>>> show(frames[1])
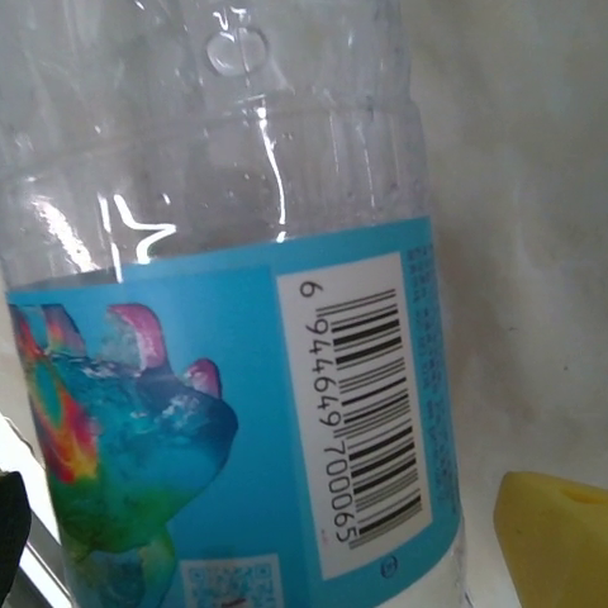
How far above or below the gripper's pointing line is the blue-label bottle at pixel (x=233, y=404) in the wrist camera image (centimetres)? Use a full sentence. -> Seen from the wrist camera, the blue-label bottle at pixel (x=233, y=404) sits off the gripper axis vertically, at 3.9 cm up.
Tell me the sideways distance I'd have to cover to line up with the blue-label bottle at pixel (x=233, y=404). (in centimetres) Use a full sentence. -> The side-to-side move that centers the gripper on the blue-label bottle at pixel (x=233, y=404) is 0.4 cm to the left.
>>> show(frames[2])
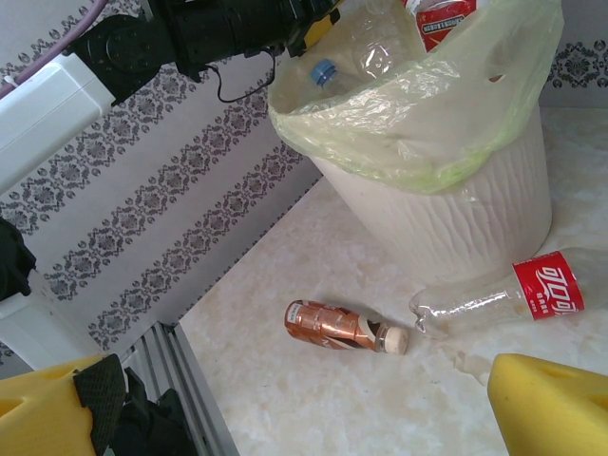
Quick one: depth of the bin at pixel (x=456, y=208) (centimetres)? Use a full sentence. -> The camera sees the bin at pixel (x=456, y=208) at a depth of 36.4 cm.
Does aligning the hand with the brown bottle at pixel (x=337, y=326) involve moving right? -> yes
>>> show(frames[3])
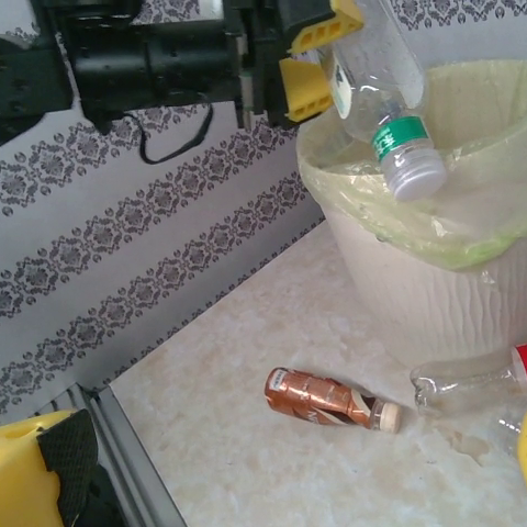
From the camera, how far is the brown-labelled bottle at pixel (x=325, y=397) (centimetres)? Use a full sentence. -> The brown-labelled bottle at pixel (x=325, y=397) appears at a camera distance of 50.6 cm.
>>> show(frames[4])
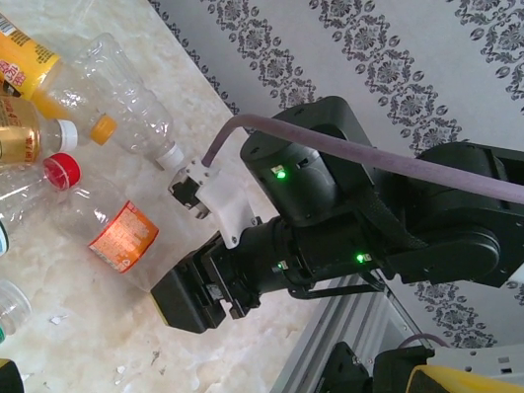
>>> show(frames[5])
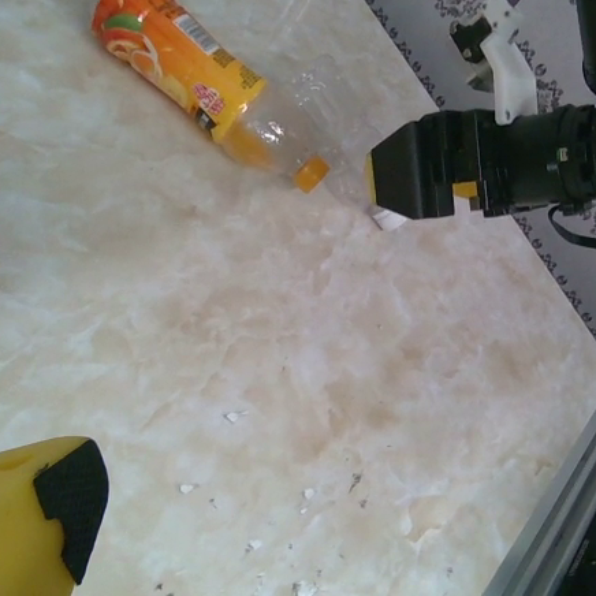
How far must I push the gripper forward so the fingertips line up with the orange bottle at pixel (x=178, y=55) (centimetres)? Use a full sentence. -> Only counting the approach direction, the orange bottle at pixel (x=178, y=55) is forward of the fingertip plane by 34.8 cm.
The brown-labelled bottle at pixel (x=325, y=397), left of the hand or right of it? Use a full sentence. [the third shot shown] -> To reach the brown-labelled bottle at pixel (x=325, y=397), the hand has to go right.
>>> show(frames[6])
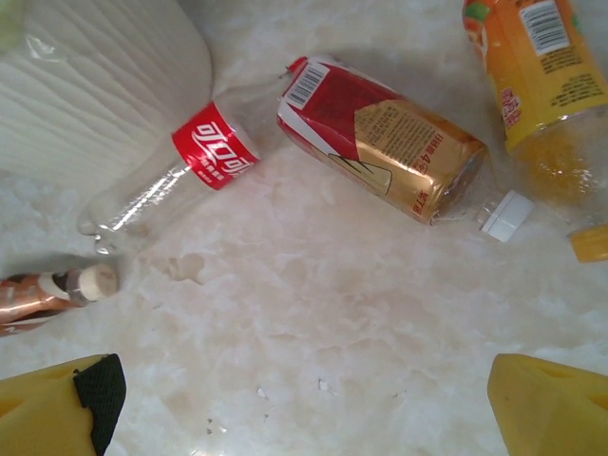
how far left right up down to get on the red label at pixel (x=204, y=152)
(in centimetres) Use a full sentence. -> Getting the TCP in line with the red label at pixel (x=204, y=152) takes 7.7 cm to the left and 0.1 cm up.
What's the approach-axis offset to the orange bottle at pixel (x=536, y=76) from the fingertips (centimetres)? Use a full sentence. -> For the fingertips to be even with the orange bottle at pixel (x=536, y=76), the arm must advance 17.0 cm.
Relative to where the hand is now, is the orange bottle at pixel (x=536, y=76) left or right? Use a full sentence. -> With the gripper as reference, the orange bottle at pixel (x=536, y=76) sits to the right.
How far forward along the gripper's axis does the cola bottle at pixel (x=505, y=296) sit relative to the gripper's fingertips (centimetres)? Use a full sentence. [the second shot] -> Projected onto the approach axis, the distance from the fingertips to the cola bottle at pixel (x=505, y=296) comes to 25.4 cm.
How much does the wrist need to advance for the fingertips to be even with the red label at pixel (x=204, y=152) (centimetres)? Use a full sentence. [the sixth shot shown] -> The approach-axis offset between the TCP and the red label at pixel (x=204, y=152) is 22.1 cm.
